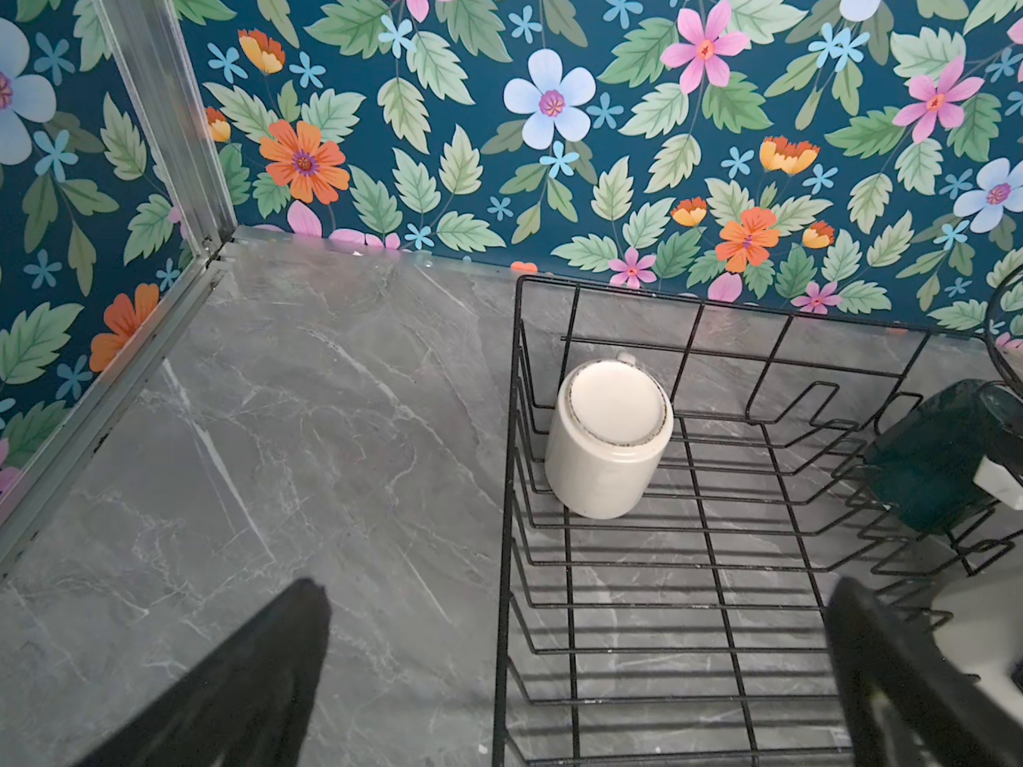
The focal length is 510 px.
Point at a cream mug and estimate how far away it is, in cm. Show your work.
Position in the image: (610, 431)
Endpoints: (592, 518), (627, 353)
Size in pixels = sqrt((627 - 592)^2 + (518 - 353)^2) = 169 px
Real size ≈ 11.8 cm
Distance from the camera = focal length * real size / size in pixels = 510 * 11.8 / 169 = 35.6 cm
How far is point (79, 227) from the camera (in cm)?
41.6
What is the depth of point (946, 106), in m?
0.50
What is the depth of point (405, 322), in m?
0.50
